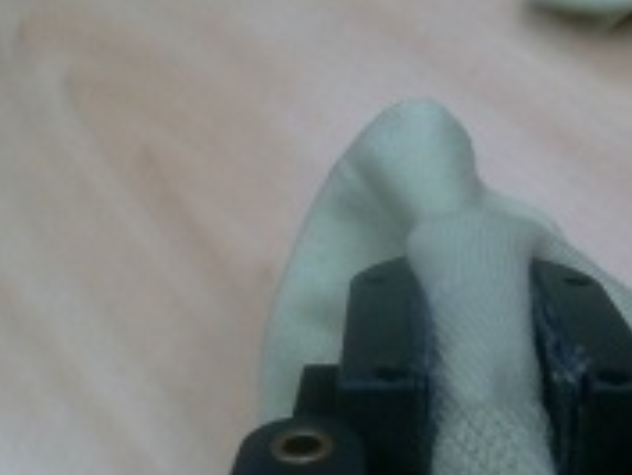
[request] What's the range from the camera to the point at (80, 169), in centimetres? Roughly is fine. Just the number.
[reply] 21
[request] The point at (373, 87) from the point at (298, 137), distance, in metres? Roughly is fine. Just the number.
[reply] 0.03
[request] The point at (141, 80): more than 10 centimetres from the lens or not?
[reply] yes
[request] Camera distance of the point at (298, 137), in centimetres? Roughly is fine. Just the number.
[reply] 21
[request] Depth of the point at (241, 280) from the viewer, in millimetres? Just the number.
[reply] 184
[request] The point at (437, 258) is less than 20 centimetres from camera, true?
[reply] yes
